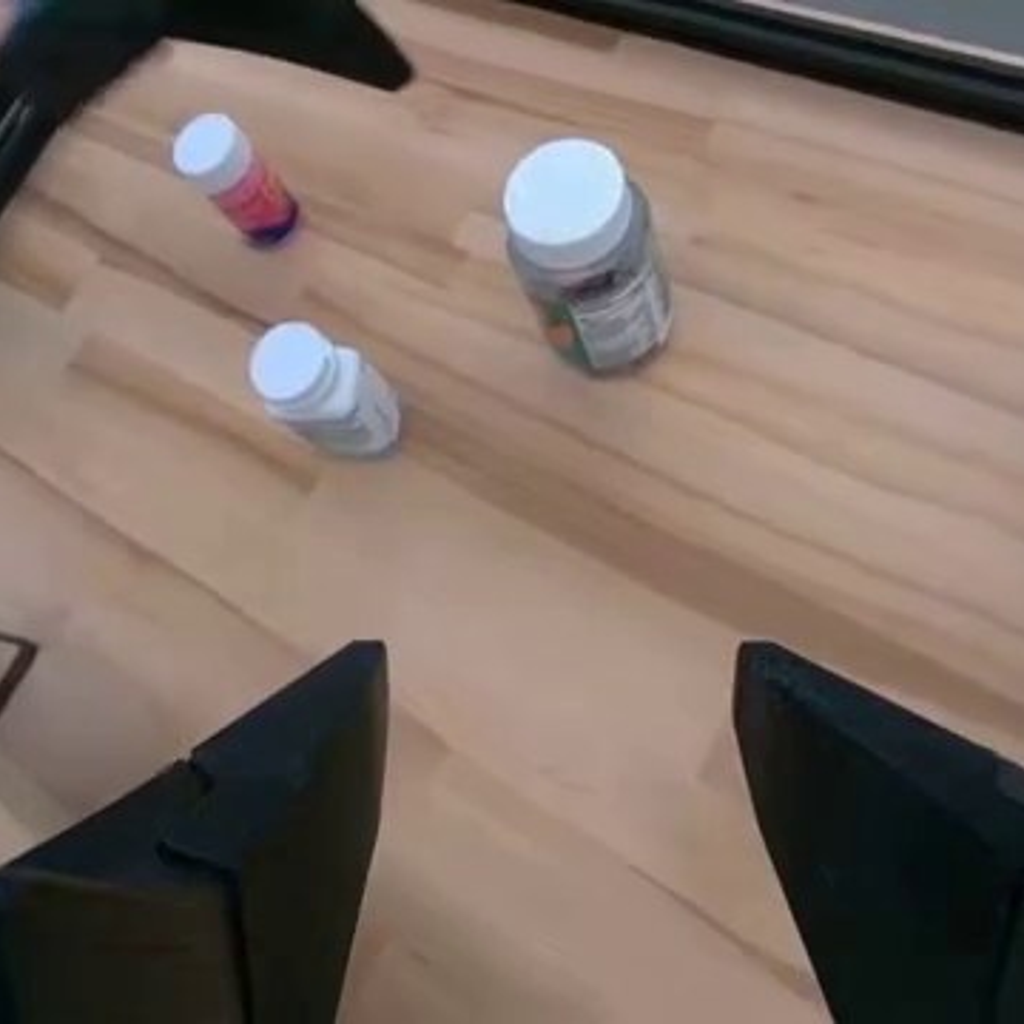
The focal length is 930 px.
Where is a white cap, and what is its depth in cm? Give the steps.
Position in the image: (564, 186)
Opposite edges: (567, 140), (567, 268)
Apparent size = 268 - 140 = 128 px
Real size ~ 5.3 cm
Distance = focal length * real size / apparent size = 930 * 5.3 / 128 = 38.5 cm
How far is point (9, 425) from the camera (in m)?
0.581
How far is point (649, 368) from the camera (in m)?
0.463
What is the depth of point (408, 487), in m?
0.484
